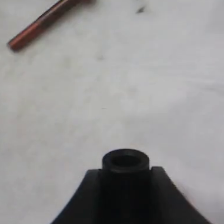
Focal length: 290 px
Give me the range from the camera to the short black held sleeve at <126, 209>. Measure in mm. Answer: 102 mm
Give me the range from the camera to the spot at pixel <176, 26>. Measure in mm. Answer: 234 mm
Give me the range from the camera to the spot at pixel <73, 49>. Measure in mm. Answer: 242 mm
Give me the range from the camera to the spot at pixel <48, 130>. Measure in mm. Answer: 241 mm
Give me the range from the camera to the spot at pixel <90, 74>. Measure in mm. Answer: 240 mm
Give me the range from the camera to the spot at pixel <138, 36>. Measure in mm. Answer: 237 mm
